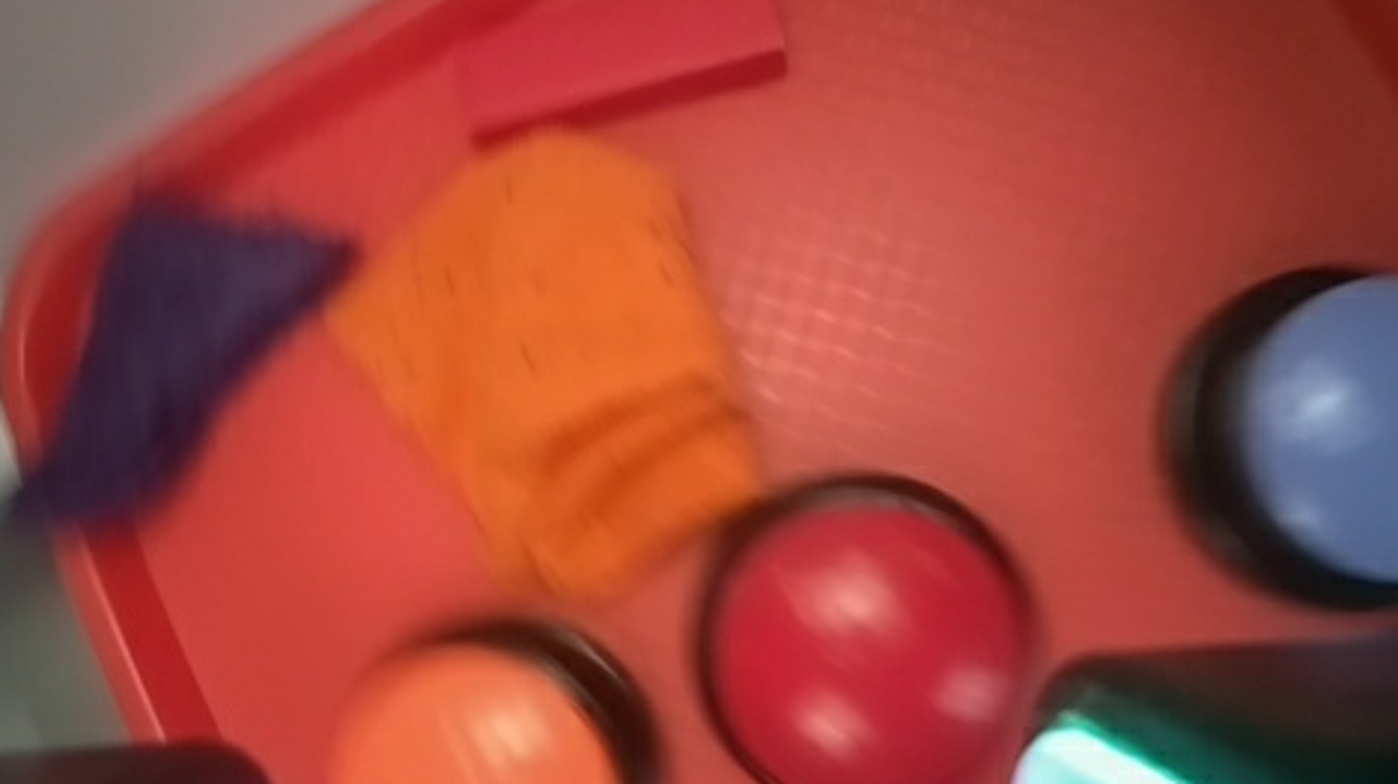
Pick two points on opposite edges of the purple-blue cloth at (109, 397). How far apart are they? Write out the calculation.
Actual span ≈ 12.6 cm
Edge pixels: (10, 519), (258, 218)
Span in the image = sqrt((258 - 10)^2 + (519 - 218)^2) = 390 px
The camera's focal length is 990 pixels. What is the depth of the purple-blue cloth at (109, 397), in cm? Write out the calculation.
Depth = focal length * actual span / span in the image = 990 * 12.6 / 390 = 32.0 cm
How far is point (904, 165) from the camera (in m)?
0.277
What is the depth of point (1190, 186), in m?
0.266
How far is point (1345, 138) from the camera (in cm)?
26.1
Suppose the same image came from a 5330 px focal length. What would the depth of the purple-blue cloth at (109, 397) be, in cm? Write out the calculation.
Depth = focal length * actual span / span in the image = 5330 * 12.6 / 390 = 172.2 cm
